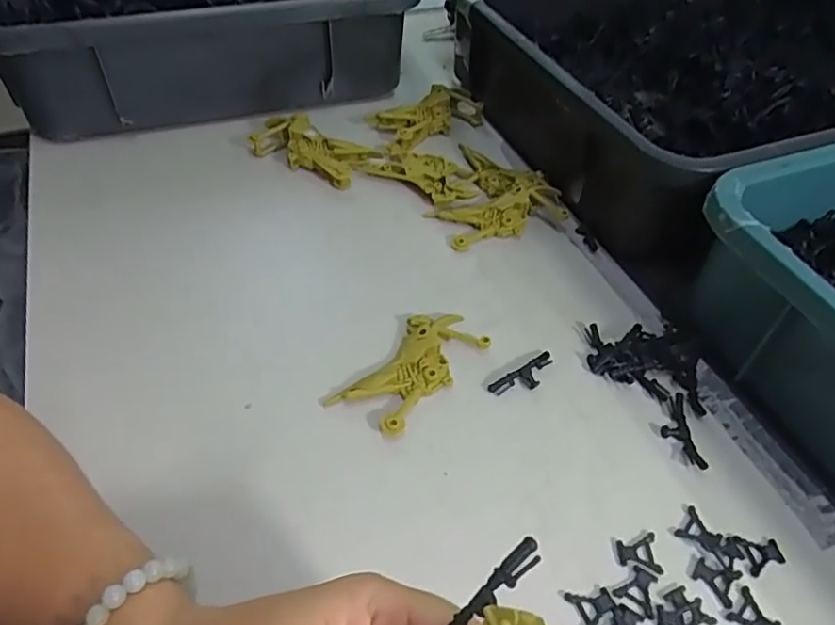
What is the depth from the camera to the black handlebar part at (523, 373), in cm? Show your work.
Edge pixels: (488, 391), (550, 354)
True size parallel to the image plane ≈ 4.5 cm
Apparent size = sqrt((550 - 488)^2 + (391 - 354)^2) = 72 px
Focal length ≈ 600 px
Distance from the camera = focal length * true size / apparent size = 600 * 4.5 / 72 = 37.5 cm
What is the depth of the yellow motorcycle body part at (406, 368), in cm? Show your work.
Edge pixels: (322, 404), (489, 339)
True size parallel to the image plane ≈ 11.1 cm
Apparent size = sqrt((489 - 322)^2 + (404 - 339)^2) = 179 px
Distance from the camera = focal length * true size / apparent size = 600 * 11.1 / 179 = 37.2 cm
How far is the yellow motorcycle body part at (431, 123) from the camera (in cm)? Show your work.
Edge pixels: (375, 128), (470, 95)
True size parallel to the image plane ≈ 9.1 cm
Apparent size = sqrt((470 - 375)^2 + (128 - 95)^2) = 101 px
Distance from the camera = focal length * true size / apparent size = 600 * 9.1 / 101 = 54.1 cm
